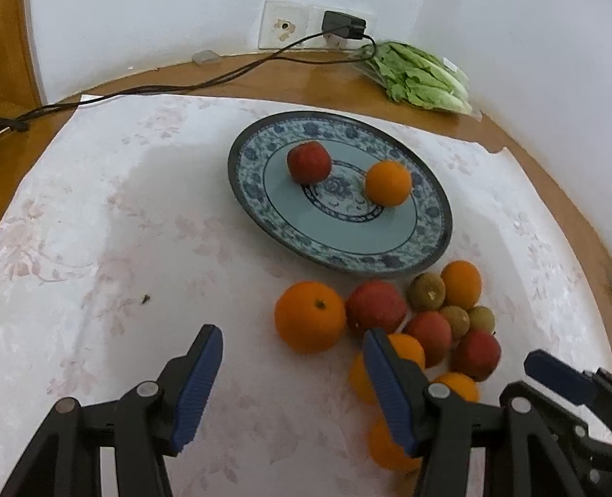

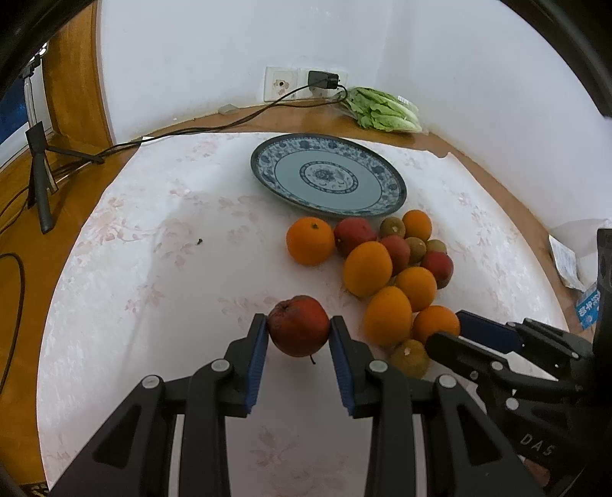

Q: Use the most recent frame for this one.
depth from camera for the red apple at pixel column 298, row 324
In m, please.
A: 0.105
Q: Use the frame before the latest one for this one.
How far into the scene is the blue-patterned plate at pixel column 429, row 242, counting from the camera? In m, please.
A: 0.203
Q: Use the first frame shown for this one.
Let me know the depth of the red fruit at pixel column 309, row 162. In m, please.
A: 0.198
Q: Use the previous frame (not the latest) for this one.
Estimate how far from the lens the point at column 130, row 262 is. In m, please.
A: 0.152
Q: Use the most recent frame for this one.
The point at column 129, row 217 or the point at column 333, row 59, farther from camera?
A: point at column 333, row 59
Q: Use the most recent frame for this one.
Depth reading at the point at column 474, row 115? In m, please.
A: 0.405
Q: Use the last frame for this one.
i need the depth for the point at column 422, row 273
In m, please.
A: 0.150
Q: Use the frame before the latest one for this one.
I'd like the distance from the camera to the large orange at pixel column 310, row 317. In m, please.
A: 0.133
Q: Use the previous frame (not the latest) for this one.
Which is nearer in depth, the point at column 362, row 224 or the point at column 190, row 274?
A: point at column 190, row 274
